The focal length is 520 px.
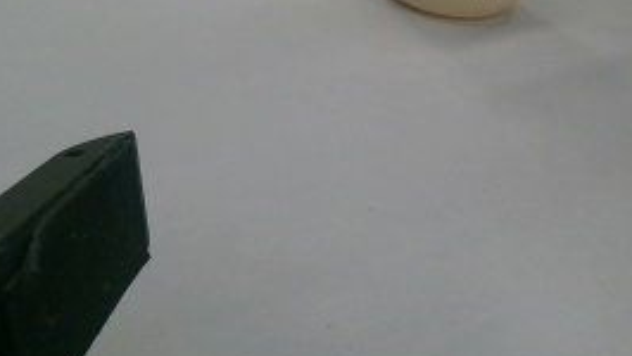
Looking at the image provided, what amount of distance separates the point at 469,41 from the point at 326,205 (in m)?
0.18

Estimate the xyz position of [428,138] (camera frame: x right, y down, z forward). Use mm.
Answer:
(52, -18, 236)

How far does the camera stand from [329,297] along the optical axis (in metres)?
0.17

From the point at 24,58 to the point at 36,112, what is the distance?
53 millimetres

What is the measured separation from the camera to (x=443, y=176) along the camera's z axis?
0.22 metres

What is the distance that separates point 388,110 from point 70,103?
0.15m

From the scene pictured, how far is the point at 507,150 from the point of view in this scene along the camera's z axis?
23.3 cm

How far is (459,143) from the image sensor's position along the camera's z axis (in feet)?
0.77

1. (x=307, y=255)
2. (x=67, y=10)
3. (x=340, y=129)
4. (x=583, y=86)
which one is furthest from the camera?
(x=67, y=10)

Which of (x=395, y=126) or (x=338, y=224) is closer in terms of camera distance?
(x=338, y=224)

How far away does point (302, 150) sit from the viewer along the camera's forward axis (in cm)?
22.3

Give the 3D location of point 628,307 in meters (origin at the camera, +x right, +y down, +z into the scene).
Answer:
(0.106, 0.044, 0.172)

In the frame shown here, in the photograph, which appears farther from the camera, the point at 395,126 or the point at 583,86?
the point at 583,86

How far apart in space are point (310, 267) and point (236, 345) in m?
0.04

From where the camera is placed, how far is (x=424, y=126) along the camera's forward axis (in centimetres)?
24.2

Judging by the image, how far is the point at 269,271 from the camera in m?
0.17

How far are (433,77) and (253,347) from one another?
0.600ft

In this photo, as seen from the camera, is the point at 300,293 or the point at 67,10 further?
the point at 67,10

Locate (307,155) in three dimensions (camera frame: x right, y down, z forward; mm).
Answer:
(-3, -10, 221)

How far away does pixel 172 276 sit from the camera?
17.0cm

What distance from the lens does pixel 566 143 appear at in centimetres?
24.0

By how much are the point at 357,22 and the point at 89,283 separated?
280 millimetres

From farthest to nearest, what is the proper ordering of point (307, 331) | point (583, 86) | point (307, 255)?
point (583, 86)
point (307, 255)
point (307, 331)
